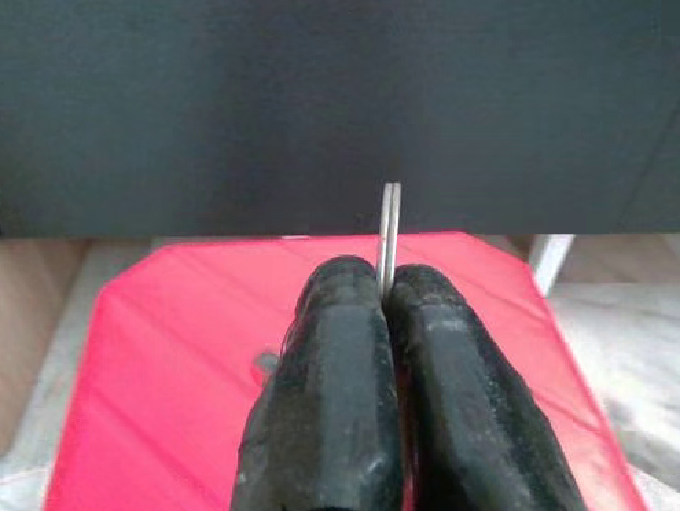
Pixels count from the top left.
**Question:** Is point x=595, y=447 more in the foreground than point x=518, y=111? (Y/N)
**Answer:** Y

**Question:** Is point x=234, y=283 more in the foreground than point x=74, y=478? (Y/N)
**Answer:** N

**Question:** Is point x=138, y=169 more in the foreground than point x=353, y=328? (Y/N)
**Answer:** N

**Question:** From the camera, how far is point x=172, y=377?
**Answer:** 28.5 cm

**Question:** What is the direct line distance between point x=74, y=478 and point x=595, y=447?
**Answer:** 24.2 cm

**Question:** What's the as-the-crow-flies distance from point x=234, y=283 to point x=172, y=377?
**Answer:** 6.7 cm

